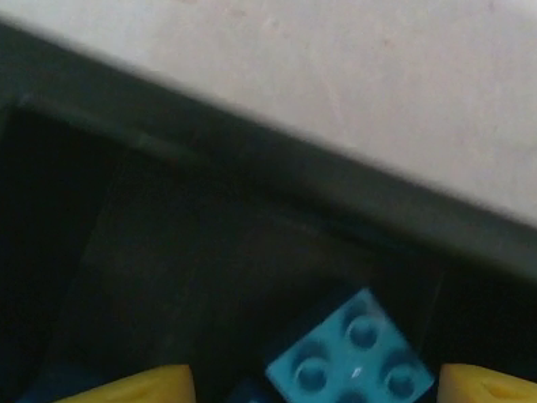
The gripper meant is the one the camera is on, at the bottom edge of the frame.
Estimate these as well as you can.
1. The blue lego at (351, 375) — how far ahead of the fingertips along the approach axis?
A. 0.11 m
B. 0.03 m
C. 0.21 m
D. 0.06 m
B.
2. Can you see if the black container at (112, 225) is left of the fingertips?
A. Yes
B. No
A.
3. Estimate the left/right move needed to align the gripper with the blue lego at (351, 375). A rough figure will do.
0.01 m to the right
4. Project the fingertip-to-black container at (112, 225) vector onto the approach axis: how long is it?
A. 0.03 m
B. 0.02 m
C. 0.01 m
D. 0.06 m
D.
